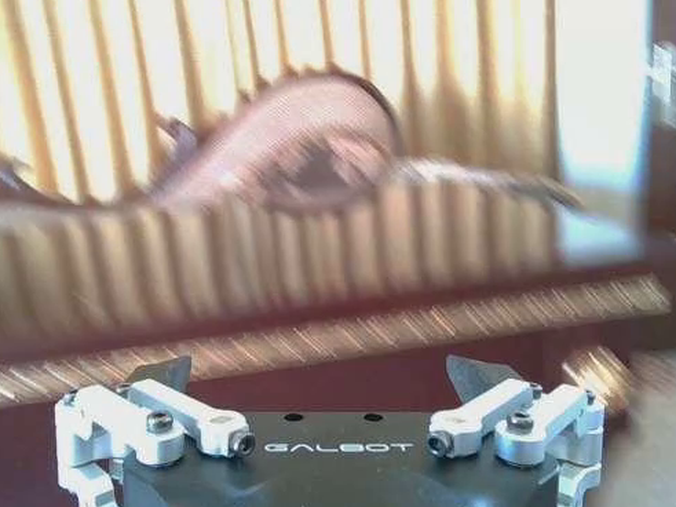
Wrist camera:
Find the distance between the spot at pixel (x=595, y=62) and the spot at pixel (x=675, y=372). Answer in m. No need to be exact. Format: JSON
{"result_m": 1.1}
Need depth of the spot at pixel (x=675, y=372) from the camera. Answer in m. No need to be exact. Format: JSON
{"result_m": 1.8}
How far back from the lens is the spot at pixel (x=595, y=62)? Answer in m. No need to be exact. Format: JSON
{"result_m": 2.0}
